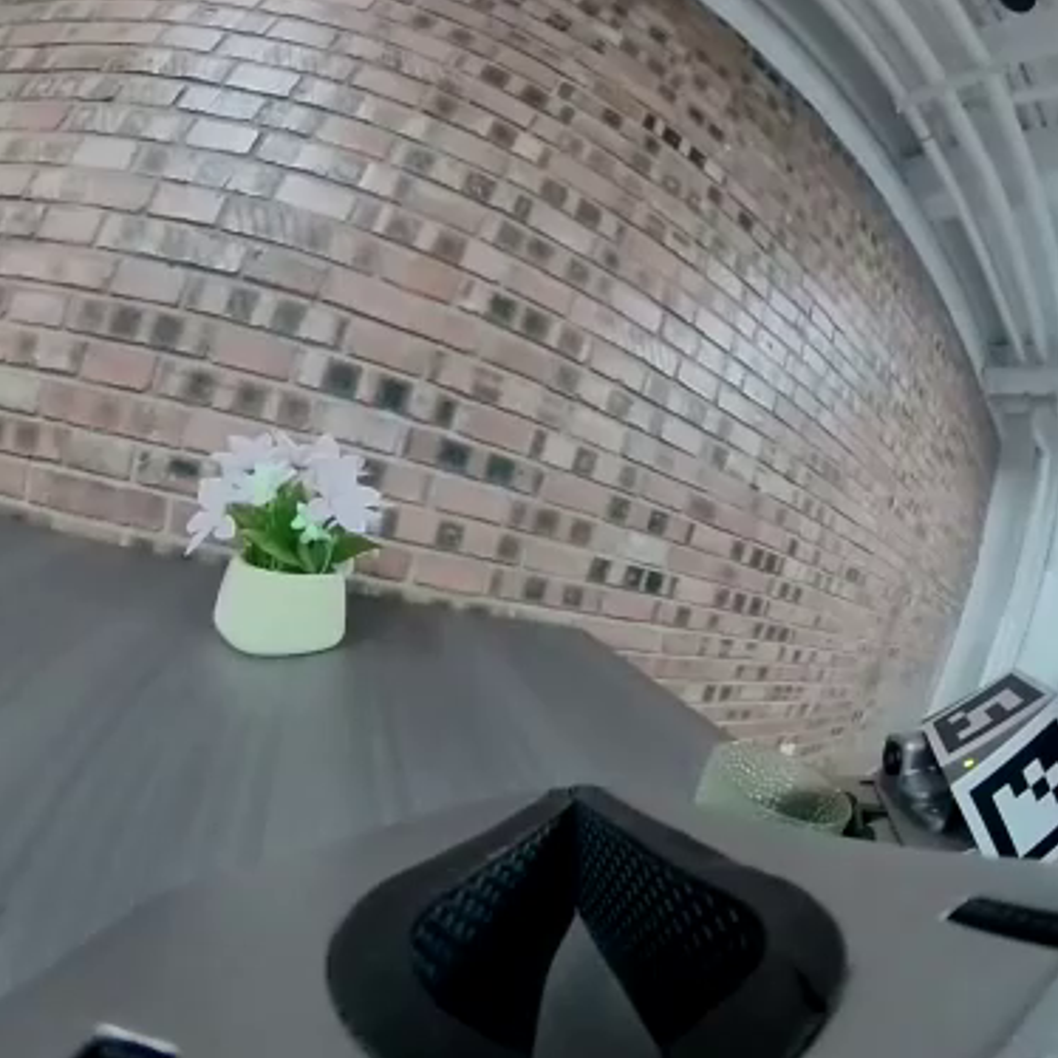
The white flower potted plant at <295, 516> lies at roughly 0.322m from the camera.
